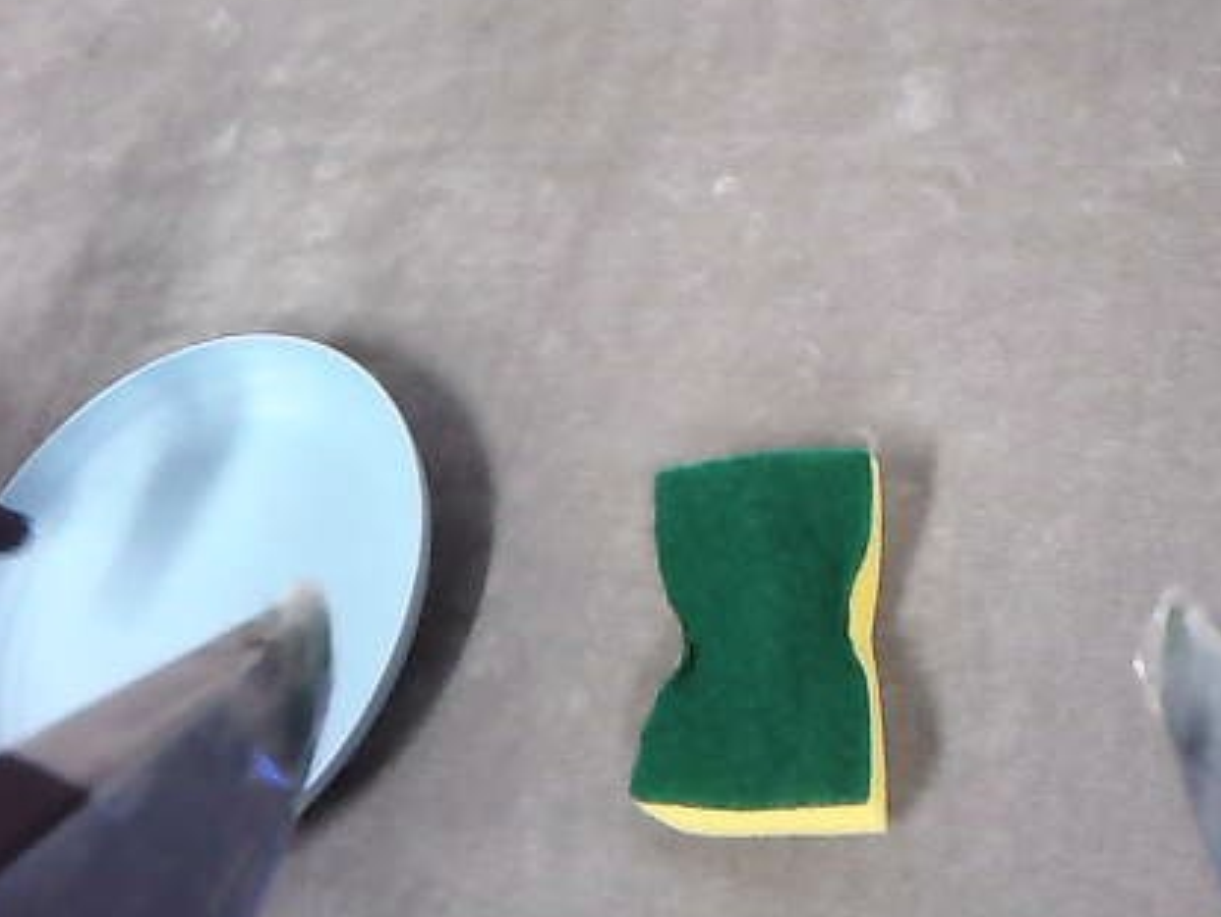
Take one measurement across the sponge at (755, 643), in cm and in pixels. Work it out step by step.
Physical span ≈ 10.2 cm
Opposite edges: (752, 456), (760, 834)
Span in pixels = sqrt((760 - 752)^2 + (834 - 456)^2) = 378 px
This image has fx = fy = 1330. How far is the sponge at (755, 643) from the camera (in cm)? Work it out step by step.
Distance = focal length * physical span / span in pixels = 1330 * 10.2 / 378 = 35.9 cm
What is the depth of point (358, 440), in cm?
47.1
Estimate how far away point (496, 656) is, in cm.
42.2
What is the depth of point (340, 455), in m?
0.472
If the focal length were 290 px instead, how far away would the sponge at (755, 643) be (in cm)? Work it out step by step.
Distance = focal length * physical span / span in pixels = 290 * 10.2 / 378 = 7.8 cm
